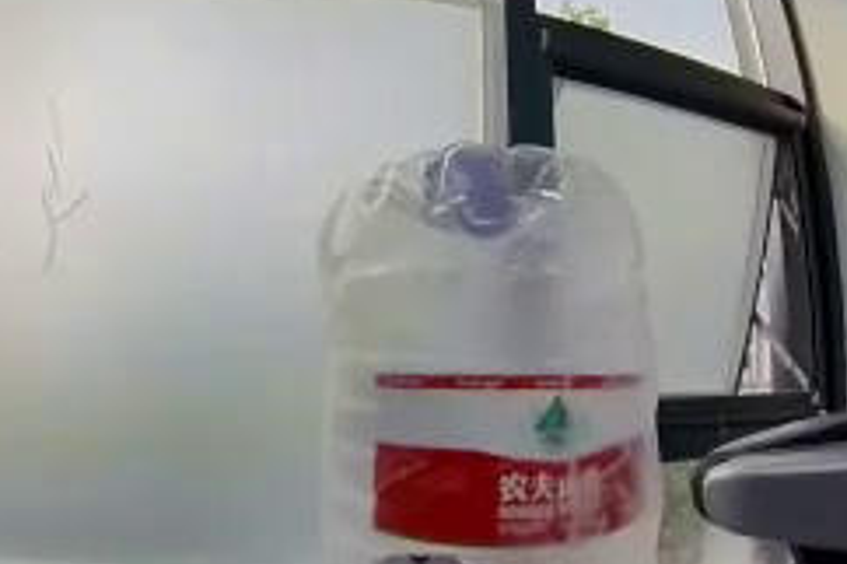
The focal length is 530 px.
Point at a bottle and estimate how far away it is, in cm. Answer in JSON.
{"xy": [491, 401], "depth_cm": 29.5}
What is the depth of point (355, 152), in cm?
99.6
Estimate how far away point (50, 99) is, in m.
0.851
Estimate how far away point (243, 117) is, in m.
0.948
